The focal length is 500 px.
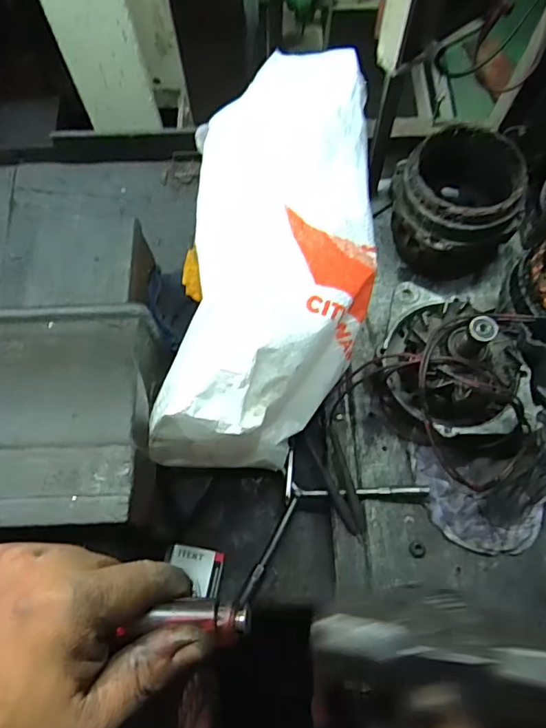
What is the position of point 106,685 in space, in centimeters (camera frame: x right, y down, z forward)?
(-7.5, 14.4, 22.6)

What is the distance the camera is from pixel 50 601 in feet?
0.725

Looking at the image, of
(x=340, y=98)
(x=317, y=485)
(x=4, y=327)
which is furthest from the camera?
(x=317, y=485)

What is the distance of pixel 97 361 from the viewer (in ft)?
1.183

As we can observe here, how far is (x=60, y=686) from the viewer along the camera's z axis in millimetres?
214

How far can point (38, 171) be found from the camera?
727 mm

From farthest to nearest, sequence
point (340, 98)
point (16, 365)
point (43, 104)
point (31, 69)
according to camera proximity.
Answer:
1. point (31, 69)
2. point (43, 104)
3. point (340, 98)
4. point (16, 365)

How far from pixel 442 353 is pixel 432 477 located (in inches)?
5.35

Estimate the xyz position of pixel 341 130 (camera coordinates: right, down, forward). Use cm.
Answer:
(6.5, -22.3, 48.0)

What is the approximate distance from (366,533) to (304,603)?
0.316 feet

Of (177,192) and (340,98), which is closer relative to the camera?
(340,98)

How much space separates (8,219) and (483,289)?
2.098 ft

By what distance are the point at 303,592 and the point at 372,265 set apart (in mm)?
337

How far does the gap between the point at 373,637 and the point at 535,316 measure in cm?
36.2

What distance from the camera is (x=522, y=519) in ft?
1.665

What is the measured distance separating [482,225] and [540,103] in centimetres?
16.9

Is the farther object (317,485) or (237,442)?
(317,485)

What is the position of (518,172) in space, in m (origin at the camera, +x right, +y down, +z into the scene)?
(0.256, -0.200, 0.524)

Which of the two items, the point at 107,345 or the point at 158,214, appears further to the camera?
the point at 158,214

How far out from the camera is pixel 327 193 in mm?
446

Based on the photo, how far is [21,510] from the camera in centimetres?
28.3

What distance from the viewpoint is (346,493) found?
1.678 feet

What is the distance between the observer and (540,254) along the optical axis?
0.489 metres
